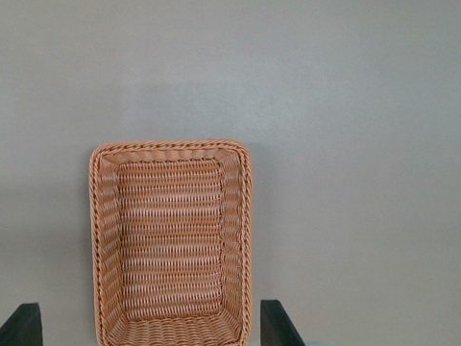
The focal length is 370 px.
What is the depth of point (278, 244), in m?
0.635
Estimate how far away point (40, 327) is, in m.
0.150
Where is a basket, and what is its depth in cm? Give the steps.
Location: (170, 202)
Edge pixels: (93, 250), (250, 246)
Size in the image = √((250 − 93)² + (250 − 246)²) = 157 px
Real size ≈ 24.0 cm
Depth = focal length × real size ÷ size in the image = 370 × 24.0 ÷ 157 = 56.6 cm
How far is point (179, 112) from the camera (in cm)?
61.3
